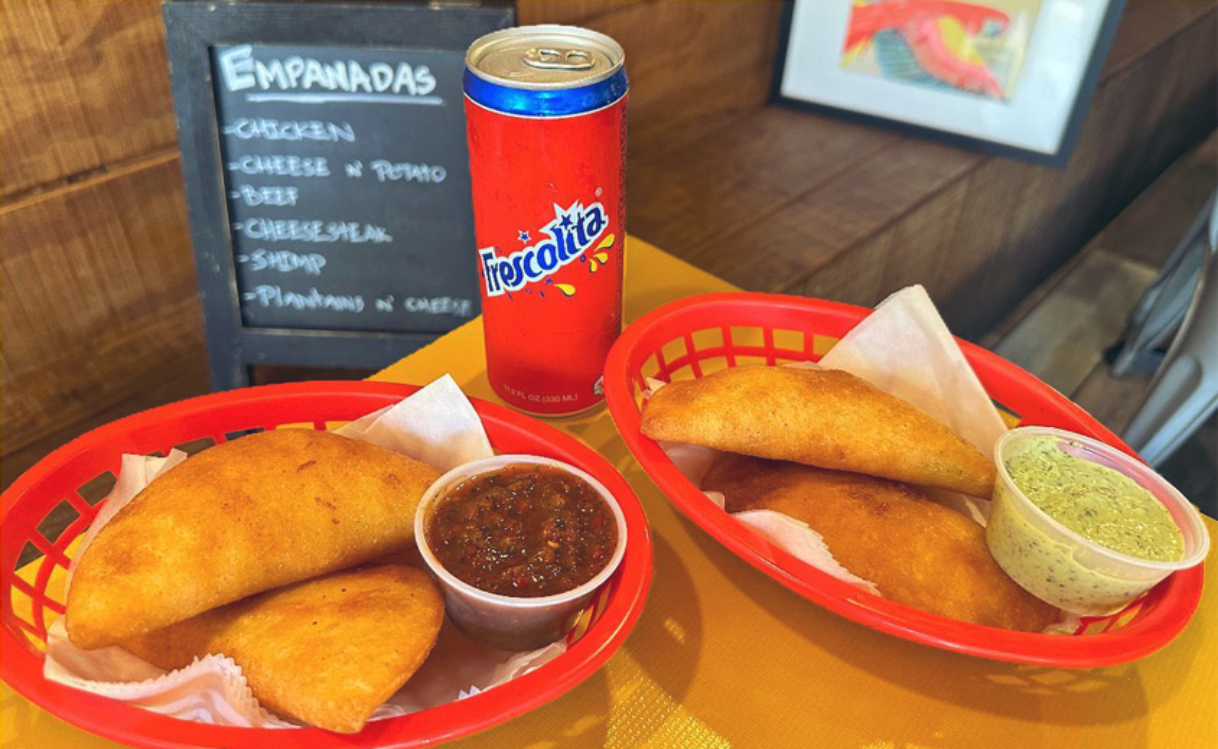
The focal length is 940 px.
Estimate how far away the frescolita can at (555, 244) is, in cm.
37.0
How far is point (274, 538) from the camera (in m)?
0.32
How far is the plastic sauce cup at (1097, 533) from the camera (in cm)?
32.1
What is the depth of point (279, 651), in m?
0.29
